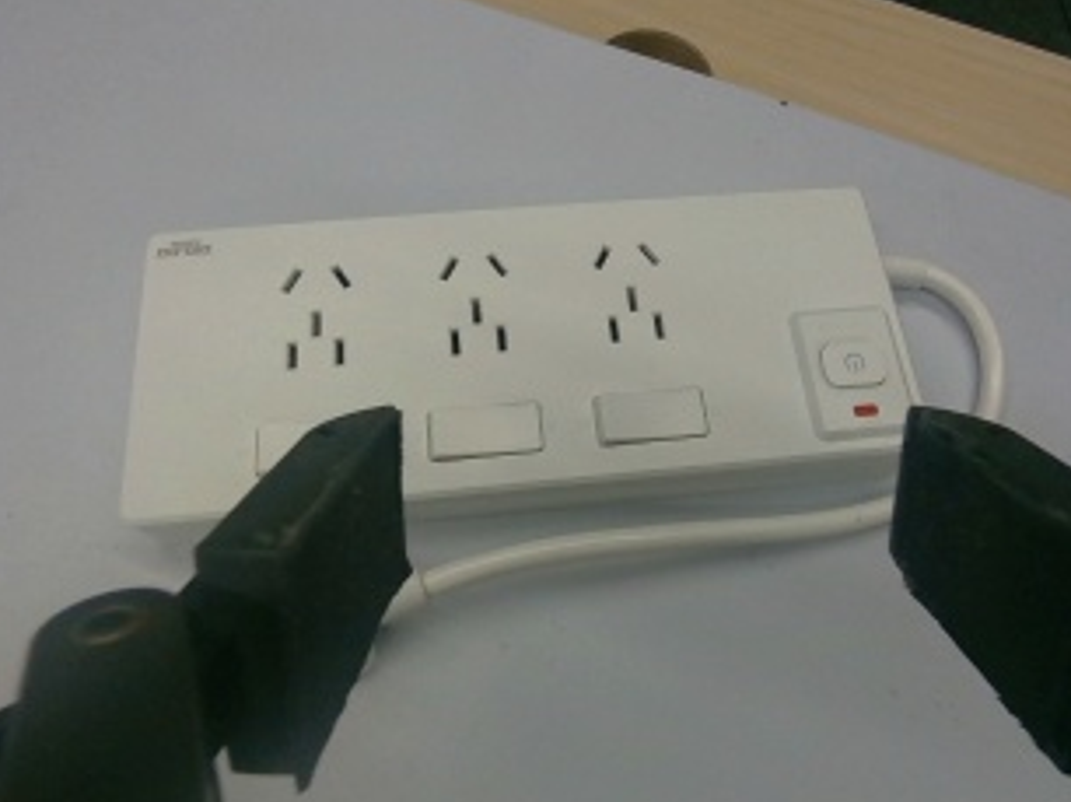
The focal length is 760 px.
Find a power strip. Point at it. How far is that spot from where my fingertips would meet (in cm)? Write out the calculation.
Where the fingertips would meet: pixel (639, 453), depth ≈ 11.2 cm
Power strip: pixel (621, 348), depth ≈ 21.0 cm
Forward = object depth - fingertip depth = 21.0 - 11.2 = 9.8 cm
Right of the fingertips ≈ 0.3 cm
Down from the fingertips ≈ -2.3 cm
Straight-line distance = √(forward² + right² + down²) = √(9.8² + 0.3² + (-2.3)²) = 10.1 cm
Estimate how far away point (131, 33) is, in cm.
27.5
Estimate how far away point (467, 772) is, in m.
0.192
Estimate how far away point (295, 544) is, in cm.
7.0
